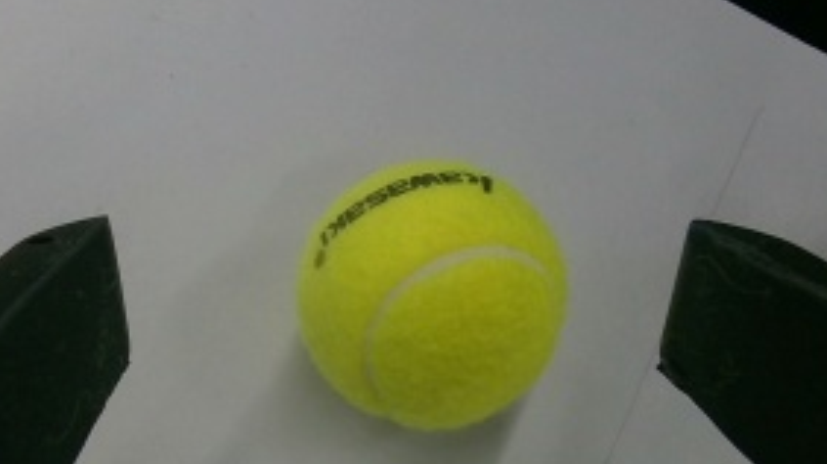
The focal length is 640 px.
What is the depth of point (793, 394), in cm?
7.5
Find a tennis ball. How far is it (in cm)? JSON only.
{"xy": [429, 268], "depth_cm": 13.2}
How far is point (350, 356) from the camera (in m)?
0.142
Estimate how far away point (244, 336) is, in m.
0.185
